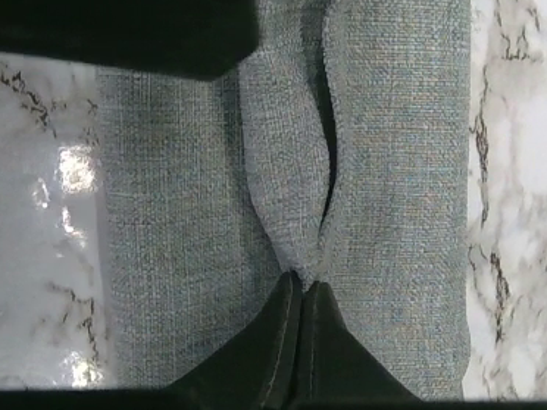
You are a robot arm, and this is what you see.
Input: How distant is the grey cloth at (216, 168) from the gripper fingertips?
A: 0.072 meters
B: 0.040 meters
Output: B: 0.040 meters
